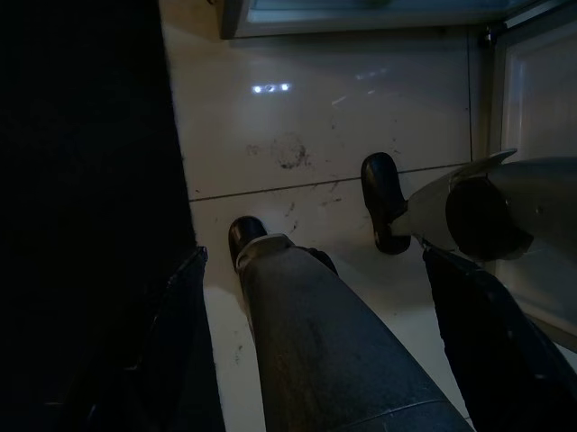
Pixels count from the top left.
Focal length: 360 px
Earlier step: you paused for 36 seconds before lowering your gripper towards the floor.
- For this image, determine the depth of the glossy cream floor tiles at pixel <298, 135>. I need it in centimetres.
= 63.9
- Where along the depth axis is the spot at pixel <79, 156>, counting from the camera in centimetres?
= 56.5
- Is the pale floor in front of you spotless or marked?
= It is marked with dark smudges.
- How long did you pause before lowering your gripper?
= 36 seconds
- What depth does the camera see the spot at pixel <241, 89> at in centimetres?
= 60.7
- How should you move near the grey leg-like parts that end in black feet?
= Move slowly and keep clear of them so you don't bump or pinch them.
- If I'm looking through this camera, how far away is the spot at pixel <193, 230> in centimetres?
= 62.2
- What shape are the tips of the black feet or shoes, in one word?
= Rounded
